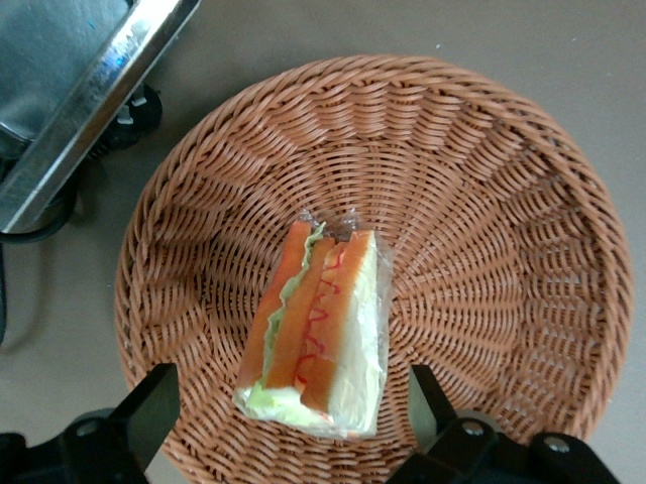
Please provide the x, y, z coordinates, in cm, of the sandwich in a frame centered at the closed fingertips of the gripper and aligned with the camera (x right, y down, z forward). (0.9, -1.8, 0.2)
